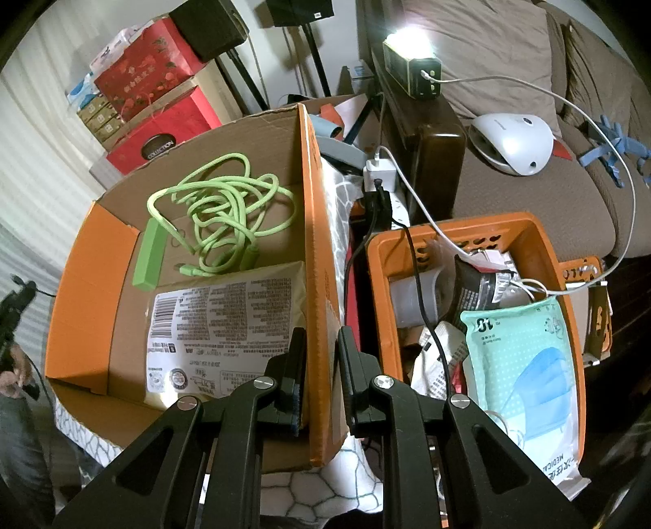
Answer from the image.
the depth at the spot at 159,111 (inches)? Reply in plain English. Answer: Around 17.9 inches.
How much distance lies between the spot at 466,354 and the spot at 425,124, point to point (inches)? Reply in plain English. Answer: Looks like 12.1 inches.
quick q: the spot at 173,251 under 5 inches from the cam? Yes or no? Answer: no
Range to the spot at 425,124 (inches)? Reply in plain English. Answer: The camera is 11.6 inches from the spot at 425,124.
